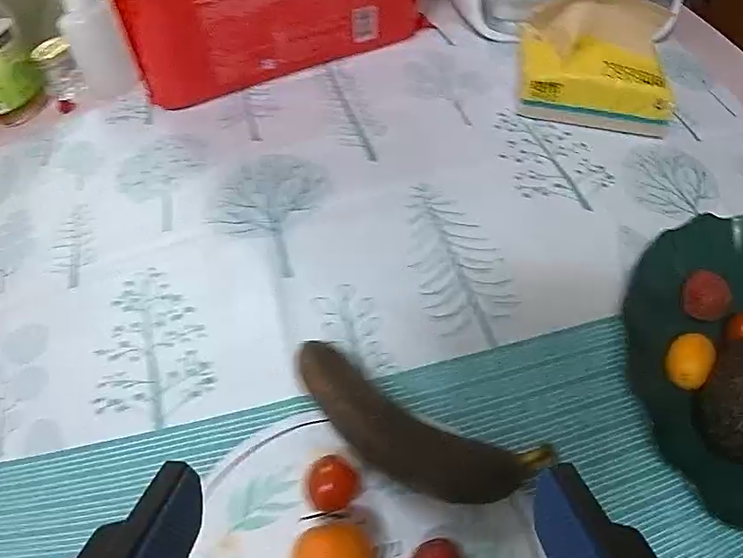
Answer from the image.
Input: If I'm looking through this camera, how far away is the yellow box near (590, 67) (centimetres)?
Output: About 38.9 cm from the camera.
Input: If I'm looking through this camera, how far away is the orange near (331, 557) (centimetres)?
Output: About 23.8 cm from the camera.
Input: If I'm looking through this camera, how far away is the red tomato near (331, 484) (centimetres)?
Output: About 26.9 cm from the camera.
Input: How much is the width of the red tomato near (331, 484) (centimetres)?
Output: 2.9 cm wide.
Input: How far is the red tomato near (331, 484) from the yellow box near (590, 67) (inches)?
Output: The distance is about 14.8 in.
